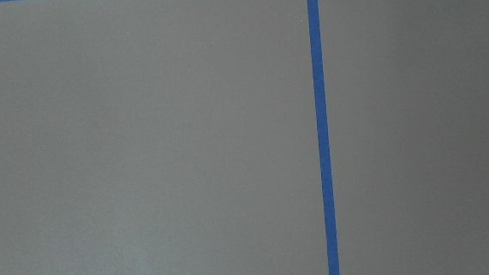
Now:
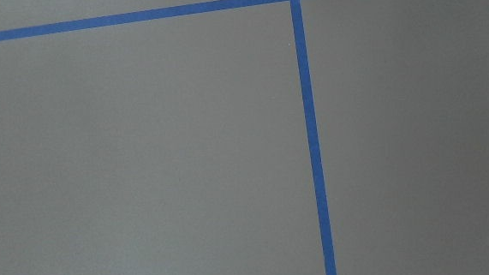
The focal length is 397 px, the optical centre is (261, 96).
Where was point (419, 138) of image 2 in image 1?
[430, 124]
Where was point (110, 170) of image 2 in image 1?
[110, 143]
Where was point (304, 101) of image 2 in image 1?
[314, 81]
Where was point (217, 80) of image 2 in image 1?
[225, 54]
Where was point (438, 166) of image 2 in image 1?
[448, 154]
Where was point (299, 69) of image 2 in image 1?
[311, 48]
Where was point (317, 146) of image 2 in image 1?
[325, 128]
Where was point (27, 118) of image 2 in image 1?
[25, 85]
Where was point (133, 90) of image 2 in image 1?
[136, 61]
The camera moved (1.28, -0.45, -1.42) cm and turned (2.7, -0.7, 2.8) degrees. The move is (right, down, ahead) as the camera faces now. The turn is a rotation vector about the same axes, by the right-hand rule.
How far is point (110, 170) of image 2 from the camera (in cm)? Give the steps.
In image 1: (110, 143)
Lens distortion: small
Corrected for the turn = (110, 143) rotated by (-2.7, 0.7, -2.8) degrees = (117, 169)
Parallax in x = 117 - 110 = 7 px, too small to triangulate
Depth by eye: about 40.4 cm
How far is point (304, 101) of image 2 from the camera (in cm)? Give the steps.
In image 1: (314, 81)
Lens distortion: small
Corrected for the turn = (314, 81) rotated by (-2.7, 0.7, -2.8) degrees = (319, 97)
Parallax in x = 319 - 304 = 15 px
Pixels from centre = 319 - 261 = 58 px
Depth = (focal length * move right - pixels from centre * move ahead) / parallax = (397 * 1.28 - 58 * (-1.42)) / 15 = (508.16 - (-82.36)) / 15 = 590.52 / 15 = 39.4 cm
